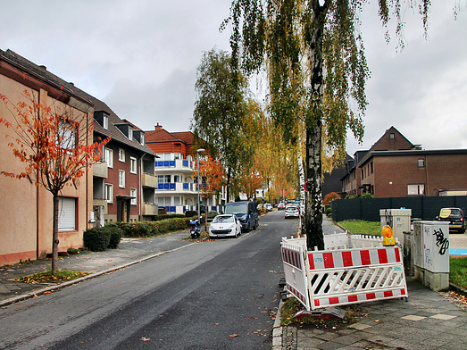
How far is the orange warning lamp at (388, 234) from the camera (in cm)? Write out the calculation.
Edges: (387, 224), (389, 246)
Physical size ≈ 41.8 cm
Apparent size = √((389 − 387)² + (246 − 224)²) = 22 px
Focal length ≈ 400 px
Depth = focal length × physical size ÷ apparent size = 400 × 41.8 ÷ 22 = 760.0 cm
